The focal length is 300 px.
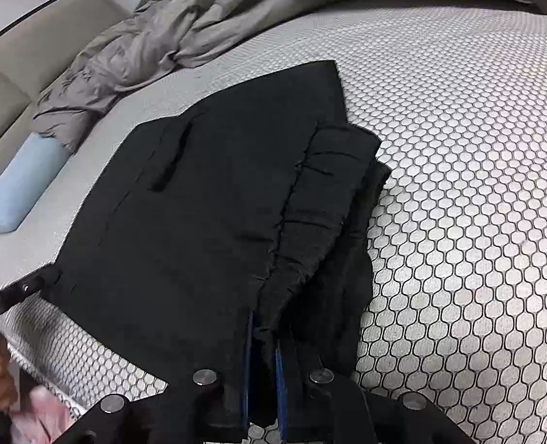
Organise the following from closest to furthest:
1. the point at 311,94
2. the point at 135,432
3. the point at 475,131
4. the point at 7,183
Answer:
1. the point at 135,432
2. the point at 475,131
3. the point at 311,94
4. the point at 7,183

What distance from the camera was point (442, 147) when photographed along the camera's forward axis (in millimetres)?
180

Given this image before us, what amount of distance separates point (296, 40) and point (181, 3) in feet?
1.292

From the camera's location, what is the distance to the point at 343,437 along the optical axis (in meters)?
0.051

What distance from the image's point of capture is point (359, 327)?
0.128 metres

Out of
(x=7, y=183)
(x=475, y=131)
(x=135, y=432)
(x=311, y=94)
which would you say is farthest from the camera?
(x=7, y=183)

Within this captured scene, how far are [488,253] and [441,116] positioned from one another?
12.7 centimetres

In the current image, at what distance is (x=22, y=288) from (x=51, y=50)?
5.111ft

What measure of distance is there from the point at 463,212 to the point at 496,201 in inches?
0.98

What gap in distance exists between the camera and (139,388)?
0.155 metres

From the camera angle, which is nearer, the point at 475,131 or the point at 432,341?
the point at 432,341

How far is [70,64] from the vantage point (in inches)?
45.54

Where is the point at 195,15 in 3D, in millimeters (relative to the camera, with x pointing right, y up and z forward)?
(-179, 507, 589)

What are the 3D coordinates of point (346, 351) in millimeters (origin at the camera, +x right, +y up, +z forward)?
(33, -57, 122)

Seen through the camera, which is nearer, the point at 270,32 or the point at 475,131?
the point at 475,131

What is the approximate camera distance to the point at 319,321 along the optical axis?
12.3 cm

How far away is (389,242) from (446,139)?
0.100 meters

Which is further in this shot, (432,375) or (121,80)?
(121,80)

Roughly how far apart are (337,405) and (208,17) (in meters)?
0.746

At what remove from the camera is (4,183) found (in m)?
0.651

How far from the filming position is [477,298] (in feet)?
0.367

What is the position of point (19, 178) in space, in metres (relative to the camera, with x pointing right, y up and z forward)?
(-0.774, 0.155, 0.678)

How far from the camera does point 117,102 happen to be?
32.66 inches
